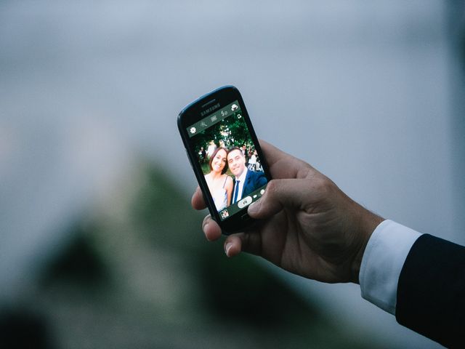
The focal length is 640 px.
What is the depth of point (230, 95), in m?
0.575
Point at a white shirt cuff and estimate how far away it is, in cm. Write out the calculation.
Pixel: (385, 263)
Opposite edges: (375, 305), (395, 222)
Span in pixels = √((395 − 375)² + (305 − 222)²) = 85 px
Actual span ≈ 7.0 cm
Depth = focal length × actual span / span in pixels = 640 × 7.0 / 85 = 52.7 cm
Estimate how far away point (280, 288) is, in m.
0.758
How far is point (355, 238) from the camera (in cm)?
54.5
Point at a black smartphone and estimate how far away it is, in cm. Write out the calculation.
Pixel: (224, 155)
Opposite edges: (209, 93), (241, 230)
Span in pixels = √((241 − 209)² + (230 − 93)²) = 141 px
Actual span ≈ 12.5 cm
Depth = focal length × actual span / span in pixels = 640 × 12.5 / 141 = 56.7 cm
